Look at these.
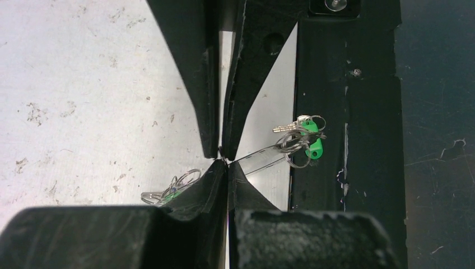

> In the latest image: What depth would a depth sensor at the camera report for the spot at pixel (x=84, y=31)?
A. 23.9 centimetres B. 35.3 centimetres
B. 35.3 centimetres
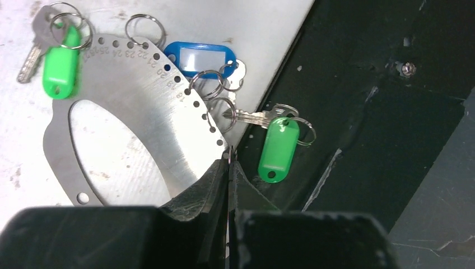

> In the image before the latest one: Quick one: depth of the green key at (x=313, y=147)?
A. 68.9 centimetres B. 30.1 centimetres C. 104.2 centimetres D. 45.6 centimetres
B. 30.1 centimetres
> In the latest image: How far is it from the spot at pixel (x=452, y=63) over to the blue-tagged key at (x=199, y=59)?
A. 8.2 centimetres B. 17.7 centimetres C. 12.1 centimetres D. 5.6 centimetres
B. 17.7 centimetres
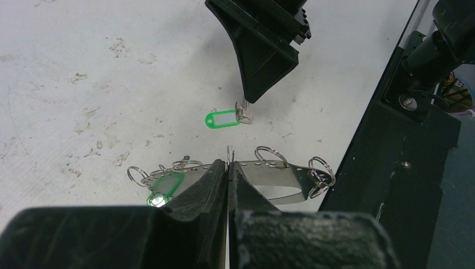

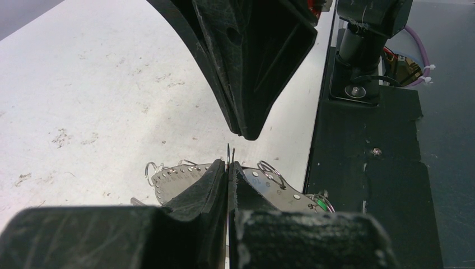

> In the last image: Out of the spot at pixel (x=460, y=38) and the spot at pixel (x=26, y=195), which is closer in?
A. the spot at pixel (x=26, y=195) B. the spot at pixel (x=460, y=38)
A. the spot at pixel (x=26, y=195)
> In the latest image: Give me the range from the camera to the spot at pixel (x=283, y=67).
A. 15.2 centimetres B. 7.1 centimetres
A. 15.2 centimetres
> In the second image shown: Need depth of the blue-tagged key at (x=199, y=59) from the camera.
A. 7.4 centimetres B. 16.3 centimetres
B. 16.3 centimetres
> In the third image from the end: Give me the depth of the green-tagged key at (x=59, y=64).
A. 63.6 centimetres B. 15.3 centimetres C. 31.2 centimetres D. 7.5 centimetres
B. 15.3 centimetres
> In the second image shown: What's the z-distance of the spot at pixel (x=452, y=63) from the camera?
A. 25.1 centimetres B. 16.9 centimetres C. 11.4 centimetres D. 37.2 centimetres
B. 16.9 centimetres
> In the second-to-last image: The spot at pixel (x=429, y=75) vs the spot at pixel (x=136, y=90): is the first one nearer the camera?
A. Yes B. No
B. No
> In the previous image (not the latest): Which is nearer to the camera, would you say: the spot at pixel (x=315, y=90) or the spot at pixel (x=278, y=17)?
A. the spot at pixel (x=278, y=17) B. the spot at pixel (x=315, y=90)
A. the spot at pixel (x=278, y=17)
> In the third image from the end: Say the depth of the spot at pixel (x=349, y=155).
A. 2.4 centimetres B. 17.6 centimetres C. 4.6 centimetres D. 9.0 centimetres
B. 17.6 centimetres
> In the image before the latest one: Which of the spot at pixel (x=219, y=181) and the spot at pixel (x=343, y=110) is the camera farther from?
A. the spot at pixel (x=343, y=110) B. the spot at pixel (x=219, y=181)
A. the spot at pixel (x=343, y=110)
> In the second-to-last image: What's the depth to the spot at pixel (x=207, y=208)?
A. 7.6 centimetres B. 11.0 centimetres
A. 7.6 centimetres
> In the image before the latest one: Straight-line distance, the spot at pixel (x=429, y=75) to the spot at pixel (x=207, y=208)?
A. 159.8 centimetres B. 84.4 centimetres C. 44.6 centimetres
C. 44.6 centimetres
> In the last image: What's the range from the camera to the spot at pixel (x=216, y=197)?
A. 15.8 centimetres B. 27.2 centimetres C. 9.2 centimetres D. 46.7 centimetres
C. 9.2 centimetres
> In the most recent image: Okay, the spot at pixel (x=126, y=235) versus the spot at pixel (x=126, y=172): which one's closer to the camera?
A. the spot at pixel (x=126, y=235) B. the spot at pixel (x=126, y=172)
A. the spot at pixel (x=126, y=235)
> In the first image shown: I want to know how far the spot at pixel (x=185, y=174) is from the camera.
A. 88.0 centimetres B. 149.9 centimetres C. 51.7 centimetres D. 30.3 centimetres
D. 30.3 centimetres
